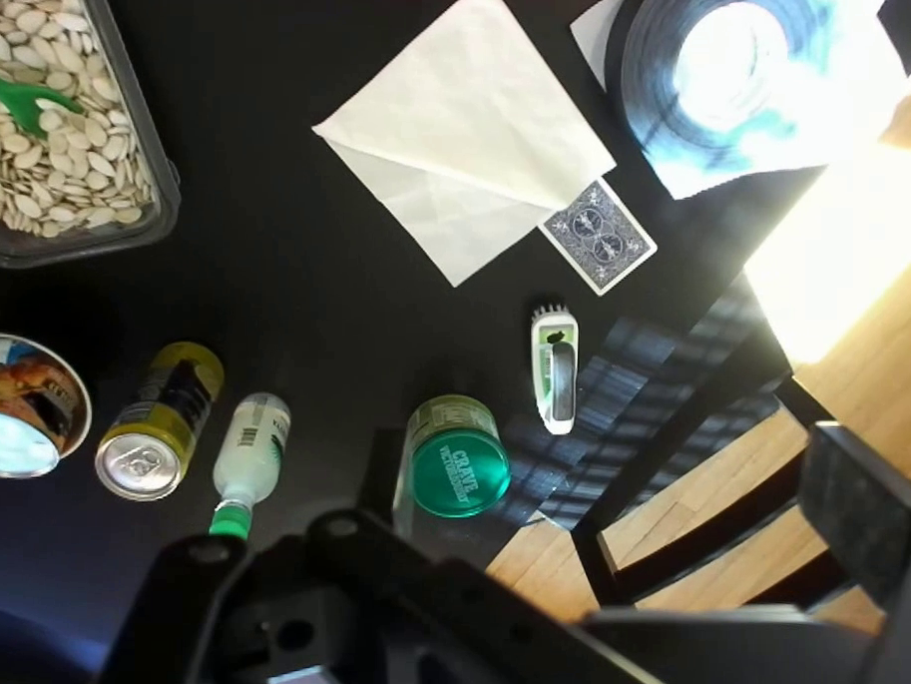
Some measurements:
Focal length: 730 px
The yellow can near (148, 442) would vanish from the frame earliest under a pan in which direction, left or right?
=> right
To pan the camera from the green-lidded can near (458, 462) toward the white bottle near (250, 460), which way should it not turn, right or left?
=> right
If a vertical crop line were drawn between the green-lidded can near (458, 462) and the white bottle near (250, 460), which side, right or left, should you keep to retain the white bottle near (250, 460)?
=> left
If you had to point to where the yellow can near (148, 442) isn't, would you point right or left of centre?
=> right
